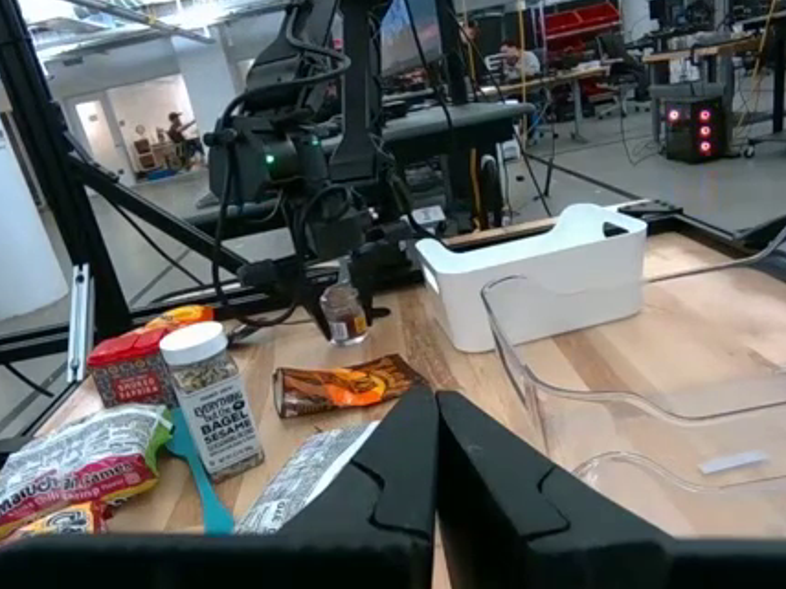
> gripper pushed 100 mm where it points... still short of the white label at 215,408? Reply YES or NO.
YES
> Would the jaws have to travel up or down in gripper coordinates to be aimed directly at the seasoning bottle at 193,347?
Down
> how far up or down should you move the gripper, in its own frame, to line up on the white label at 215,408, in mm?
156 mm down
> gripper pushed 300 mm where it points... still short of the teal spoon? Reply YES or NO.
NO
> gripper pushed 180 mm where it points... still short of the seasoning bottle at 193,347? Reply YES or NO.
YES
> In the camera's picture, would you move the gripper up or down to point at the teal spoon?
Down
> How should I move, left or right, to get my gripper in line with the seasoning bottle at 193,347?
Left
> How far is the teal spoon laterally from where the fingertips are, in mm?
121 mm to the left
